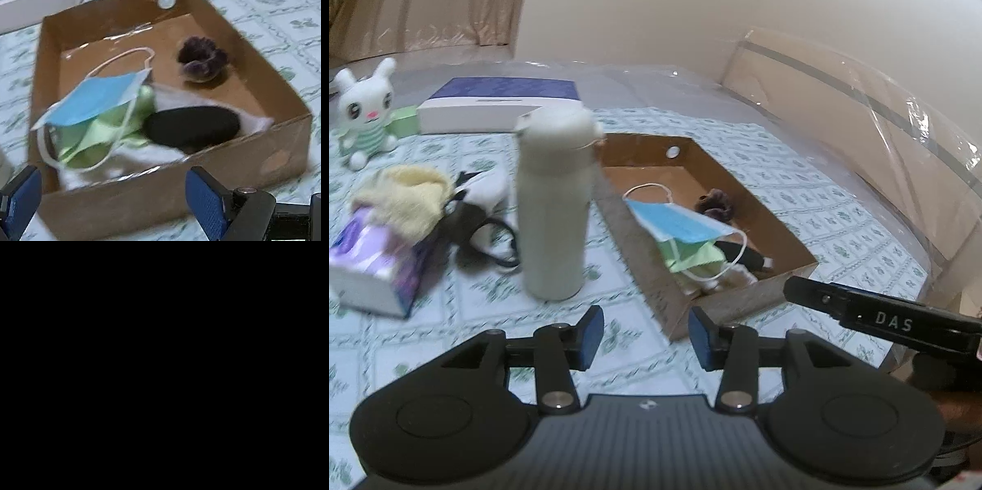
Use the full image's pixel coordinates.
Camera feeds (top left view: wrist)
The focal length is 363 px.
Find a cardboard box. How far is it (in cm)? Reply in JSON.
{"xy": [273, 72], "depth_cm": 27.9}
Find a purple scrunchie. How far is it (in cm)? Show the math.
Pixel: (203, 52)
Endpoints: (194, 36), (211, 81)
Span in pixels = √((211 - 194)² + (81 - 36)²) = 48 px
Real span ≈ 5.3 cm
Depth = focal length × real span / span in pixels = 363 × 5.3 / 48 = 40.1 cm
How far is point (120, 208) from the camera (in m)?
0.25
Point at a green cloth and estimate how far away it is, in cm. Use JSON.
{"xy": [100, 134], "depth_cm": 27.1}
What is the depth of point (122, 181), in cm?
23.5
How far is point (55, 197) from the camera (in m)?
0.24
